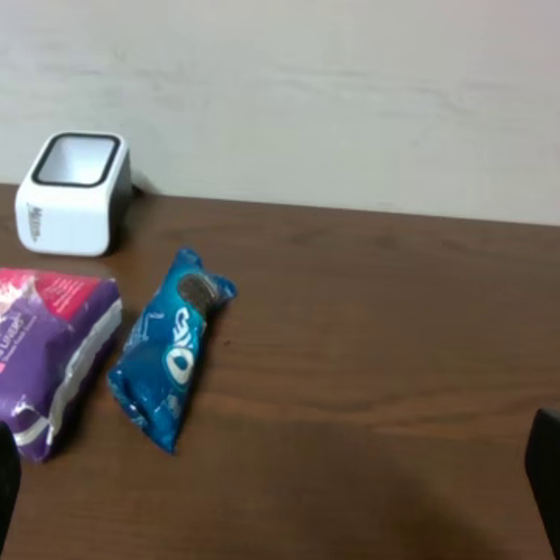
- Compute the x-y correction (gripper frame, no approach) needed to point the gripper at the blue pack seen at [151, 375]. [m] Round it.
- Left: 0.07 meters and down: 0.11 meters
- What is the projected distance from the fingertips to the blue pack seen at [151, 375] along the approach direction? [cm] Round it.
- 18 centimeters
